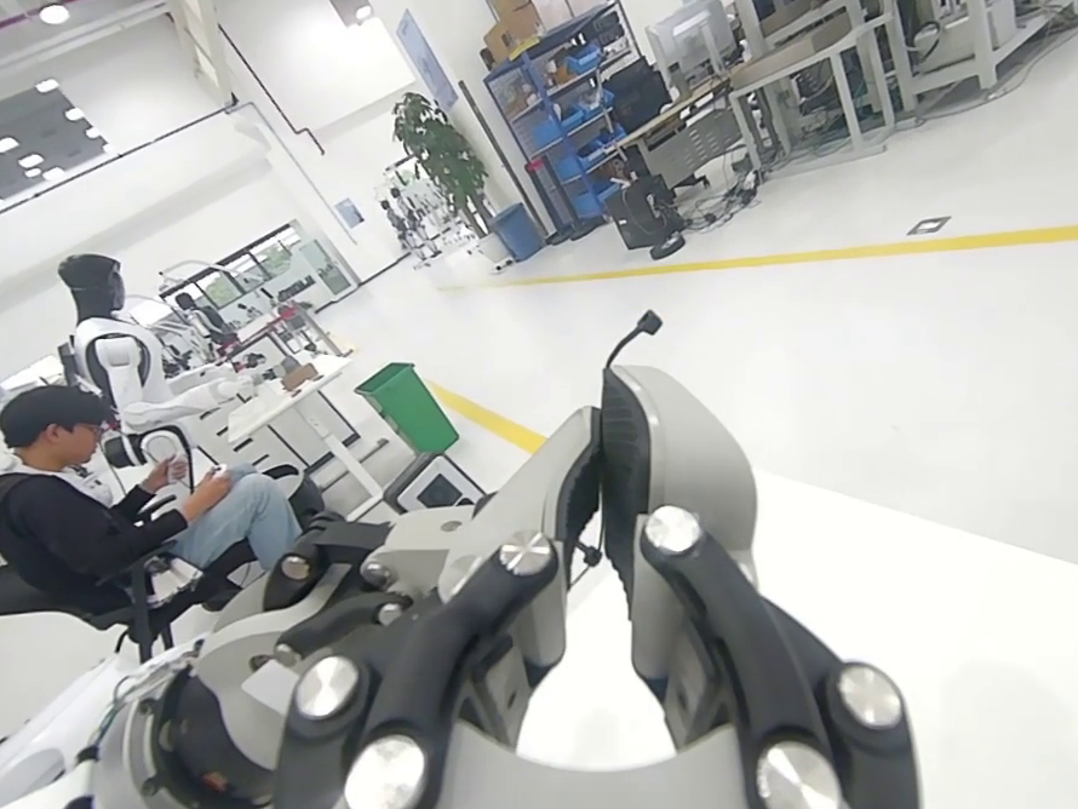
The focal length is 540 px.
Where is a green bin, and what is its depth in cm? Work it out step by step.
Position in the image: (397, 391)
Endpoints: (379, 371), (449, 447)
Apparent size = √((449 - 379)² + (447 - 371)²) = 103 px
True size ≈ 49.1 cm
Distance = focal length · true size / apparent size = 540 · 49.1 / 103 = 257.4 cm
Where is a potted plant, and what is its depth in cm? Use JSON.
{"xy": [424, 130], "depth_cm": 520.8}
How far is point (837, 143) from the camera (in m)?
3.50
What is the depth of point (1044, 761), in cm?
26.9
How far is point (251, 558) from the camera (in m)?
2.05
